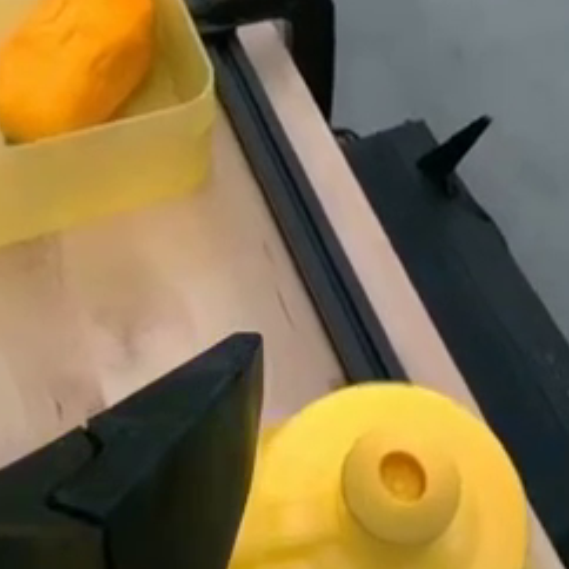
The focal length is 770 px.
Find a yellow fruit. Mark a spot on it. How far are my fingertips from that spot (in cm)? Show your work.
Where the fingertips would meet: pixel (451, 364), depth ≈ 10.9 cm
Yellow fruit: pixel (71, 67), depth ≈ 35.0 cm
Ahead = object depth - fingertip depth = 35.0 - 10.9 = 24.1 cm
Right of the fingertips ≈ -15.0 cm
Down from the fingertips ≈ -9.5 cm
Distance = sqrt(ahead^2 + right^2 + down^2) = sqrt(24.1^2 + (-15.0)^2 + (-9.5)^2) = 29.9 cm
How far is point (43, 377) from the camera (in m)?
0.317
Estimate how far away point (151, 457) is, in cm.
6.9
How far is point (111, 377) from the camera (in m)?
0.319
